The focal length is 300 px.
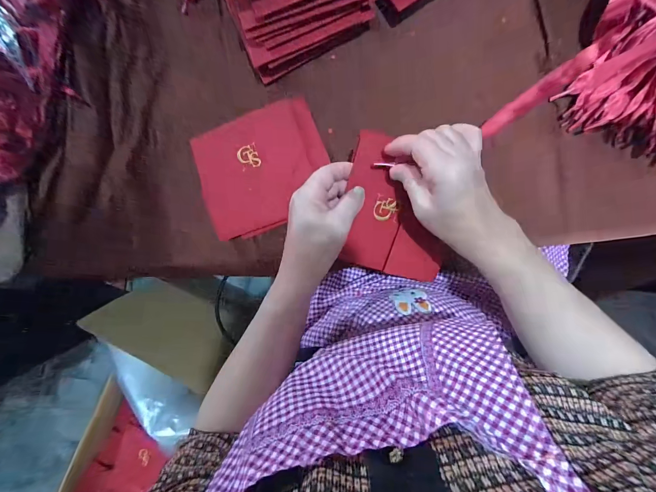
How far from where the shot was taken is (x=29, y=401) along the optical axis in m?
0.980

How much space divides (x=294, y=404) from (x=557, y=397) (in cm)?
17.3

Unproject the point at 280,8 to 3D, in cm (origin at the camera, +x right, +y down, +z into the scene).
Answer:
(-5.4, -27.1, 34.8)

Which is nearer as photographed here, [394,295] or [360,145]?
[360,145]

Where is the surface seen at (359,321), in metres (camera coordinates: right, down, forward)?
(0.035, 0.084, 0.340)

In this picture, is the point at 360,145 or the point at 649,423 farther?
the point at 360,145

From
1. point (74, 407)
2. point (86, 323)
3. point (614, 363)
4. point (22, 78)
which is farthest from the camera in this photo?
point (74, 407)

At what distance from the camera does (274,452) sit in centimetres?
18.3

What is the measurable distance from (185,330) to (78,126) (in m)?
0.544

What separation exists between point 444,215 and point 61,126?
51.2 centimetres

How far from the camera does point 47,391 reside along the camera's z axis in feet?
3.282

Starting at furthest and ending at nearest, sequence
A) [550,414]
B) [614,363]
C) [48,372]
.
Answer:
[48,372]
[614,363]
[550,414]

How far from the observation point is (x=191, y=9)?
16.75 inches

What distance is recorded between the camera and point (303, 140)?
1.223 ft

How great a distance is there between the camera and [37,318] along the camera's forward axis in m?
0.846

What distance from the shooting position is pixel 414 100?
382 mm

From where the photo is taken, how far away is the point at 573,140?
341 mm

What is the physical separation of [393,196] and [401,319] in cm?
13.3

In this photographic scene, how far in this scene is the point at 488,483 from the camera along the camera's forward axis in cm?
15.9

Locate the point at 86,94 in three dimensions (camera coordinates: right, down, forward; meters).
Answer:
(-0.336, -0.211, 0.424)

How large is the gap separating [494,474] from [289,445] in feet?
0.373

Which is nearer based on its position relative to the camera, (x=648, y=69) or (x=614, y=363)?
(x=614, y=363)

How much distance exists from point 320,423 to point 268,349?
0.398 ft
